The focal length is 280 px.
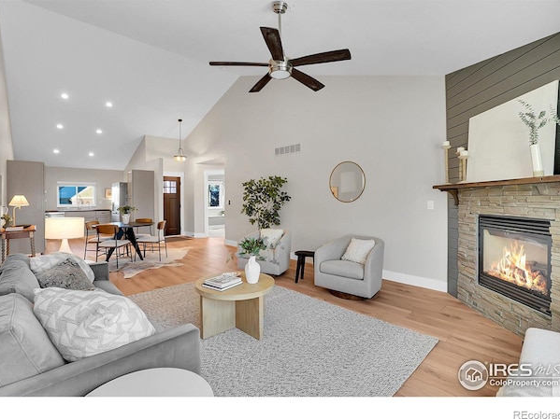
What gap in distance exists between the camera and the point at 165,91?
21.7 feet

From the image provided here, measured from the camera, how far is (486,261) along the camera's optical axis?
3.11m

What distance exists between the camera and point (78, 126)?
734 cm

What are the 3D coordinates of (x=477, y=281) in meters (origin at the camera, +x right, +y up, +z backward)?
(2.18, -0.80, -3.18)

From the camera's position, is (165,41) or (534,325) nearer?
(534,325)

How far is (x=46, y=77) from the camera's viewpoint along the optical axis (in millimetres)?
5538

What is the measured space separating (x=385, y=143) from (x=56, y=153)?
9503 millimetres

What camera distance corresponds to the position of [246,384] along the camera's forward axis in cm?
189

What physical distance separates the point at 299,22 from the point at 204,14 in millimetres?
1124

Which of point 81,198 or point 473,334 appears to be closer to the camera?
point 473,334

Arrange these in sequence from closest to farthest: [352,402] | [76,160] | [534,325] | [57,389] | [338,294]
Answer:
[57,389] → [352,402] → [534,325] → [338,294] → [76,160]

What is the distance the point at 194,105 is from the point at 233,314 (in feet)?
20.3

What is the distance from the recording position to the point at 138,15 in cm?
352

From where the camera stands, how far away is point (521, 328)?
8.45 feet

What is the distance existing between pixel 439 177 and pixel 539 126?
1.46 metres

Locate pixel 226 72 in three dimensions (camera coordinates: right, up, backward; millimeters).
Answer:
(-1197, 3075, -6307)

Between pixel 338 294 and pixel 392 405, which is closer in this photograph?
pixel 392 405

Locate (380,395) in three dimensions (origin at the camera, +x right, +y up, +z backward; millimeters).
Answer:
(629, -1172, -1798)

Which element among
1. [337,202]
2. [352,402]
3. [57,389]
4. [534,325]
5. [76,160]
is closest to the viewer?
[57,389]

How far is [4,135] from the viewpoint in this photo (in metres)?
5.27

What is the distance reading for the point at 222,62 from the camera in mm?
2878

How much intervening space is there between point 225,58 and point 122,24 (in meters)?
1.50

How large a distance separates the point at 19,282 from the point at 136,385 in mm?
1115
